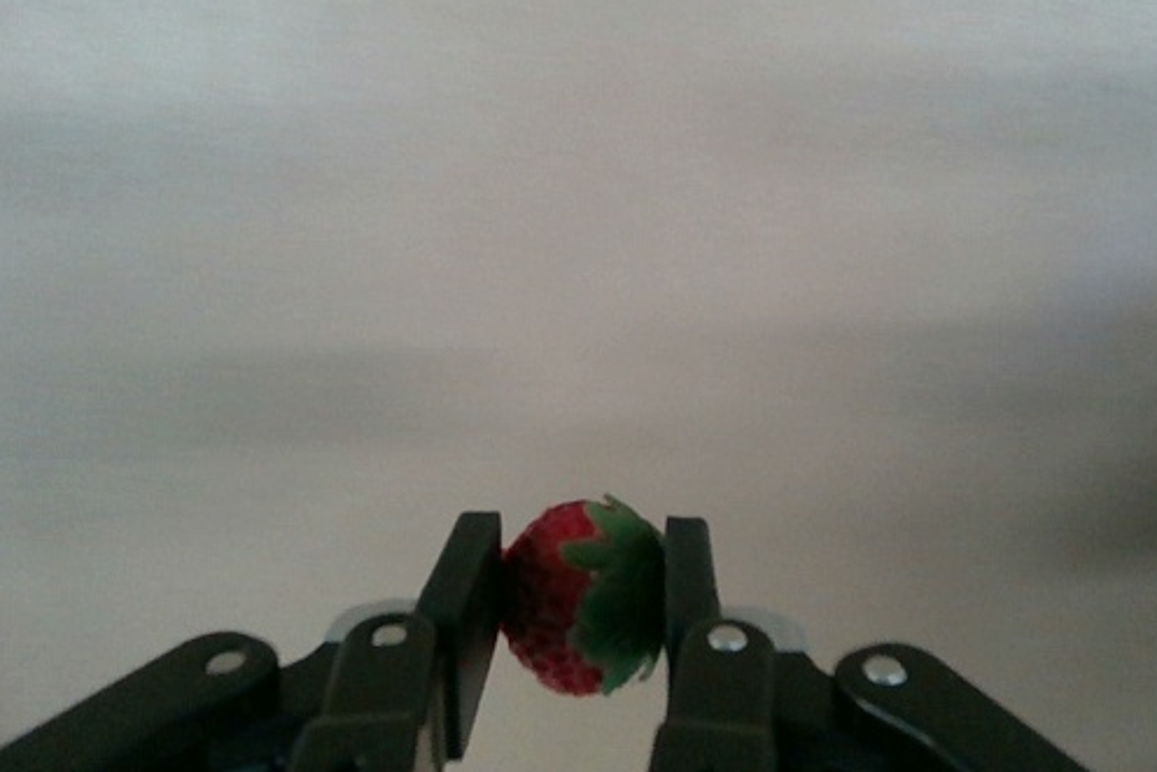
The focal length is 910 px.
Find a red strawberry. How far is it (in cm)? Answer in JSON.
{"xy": [575, 600], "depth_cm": 14.1}
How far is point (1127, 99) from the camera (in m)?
0.292
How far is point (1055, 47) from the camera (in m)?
0.288
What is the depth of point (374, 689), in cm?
10.5
